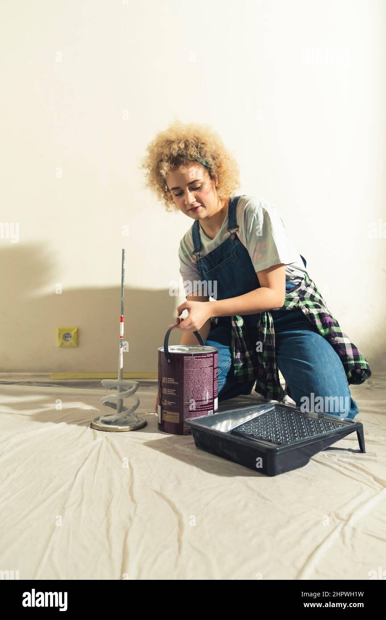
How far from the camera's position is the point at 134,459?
966 mm

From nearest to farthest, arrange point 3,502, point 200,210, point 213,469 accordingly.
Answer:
point 3,502 < point 213,469 < point 200,210

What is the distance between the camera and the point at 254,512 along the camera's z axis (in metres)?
0.73

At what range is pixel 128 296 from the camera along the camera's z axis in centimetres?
180

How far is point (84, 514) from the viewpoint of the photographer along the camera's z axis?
72 cm

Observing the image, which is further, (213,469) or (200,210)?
(200,210)

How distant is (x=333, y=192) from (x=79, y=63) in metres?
1.16

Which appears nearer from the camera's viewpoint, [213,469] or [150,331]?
[213,469]

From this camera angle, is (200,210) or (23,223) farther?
(23,223)

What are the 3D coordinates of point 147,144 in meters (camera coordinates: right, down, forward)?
(-0.19, -0.67, 1.76)

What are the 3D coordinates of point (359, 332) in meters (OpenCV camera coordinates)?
(0.71, 0.10, 1.84)

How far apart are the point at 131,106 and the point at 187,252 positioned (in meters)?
0.72

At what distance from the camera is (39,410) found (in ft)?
4.46

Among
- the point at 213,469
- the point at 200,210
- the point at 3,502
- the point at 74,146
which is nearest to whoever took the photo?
the point at 3,502

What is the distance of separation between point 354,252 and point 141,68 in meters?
1.16

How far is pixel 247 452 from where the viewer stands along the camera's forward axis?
2.90 ft

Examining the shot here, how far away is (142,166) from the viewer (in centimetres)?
142

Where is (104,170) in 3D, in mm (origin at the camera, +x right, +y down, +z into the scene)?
(-359, -568, 1766)

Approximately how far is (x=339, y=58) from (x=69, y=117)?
44.8 inches

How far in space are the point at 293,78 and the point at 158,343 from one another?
1.22 metres

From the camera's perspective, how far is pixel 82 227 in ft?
5.82

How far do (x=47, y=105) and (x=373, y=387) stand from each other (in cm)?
171

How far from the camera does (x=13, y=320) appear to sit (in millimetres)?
1791
